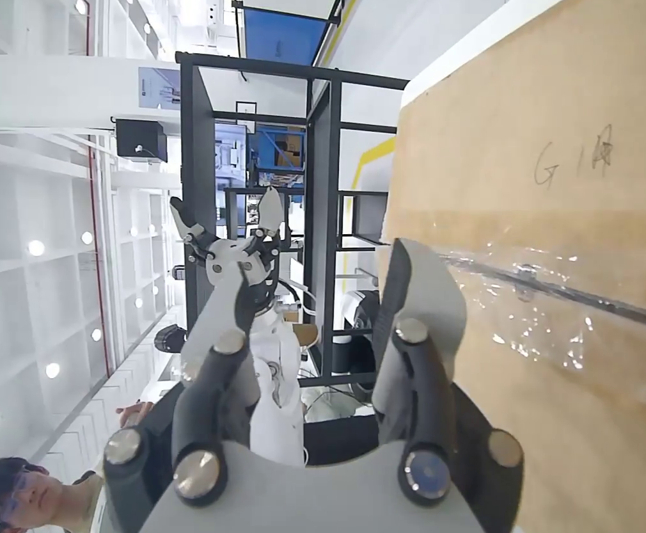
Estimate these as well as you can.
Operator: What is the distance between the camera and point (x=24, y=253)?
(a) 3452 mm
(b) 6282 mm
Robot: (a)
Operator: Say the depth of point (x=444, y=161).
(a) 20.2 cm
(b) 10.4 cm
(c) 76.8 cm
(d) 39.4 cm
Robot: (a)
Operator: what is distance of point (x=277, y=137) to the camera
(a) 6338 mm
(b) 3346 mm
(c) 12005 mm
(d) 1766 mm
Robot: (b)
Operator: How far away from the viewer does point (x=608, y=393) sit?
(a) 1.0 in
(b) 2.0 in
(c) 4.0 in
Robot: (c)
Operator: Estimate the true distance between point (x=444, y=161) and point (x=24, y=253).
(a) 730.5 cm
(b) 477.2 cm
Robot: (b)
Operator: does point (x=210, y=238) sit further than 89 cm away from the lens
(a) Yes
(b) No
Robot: (b)
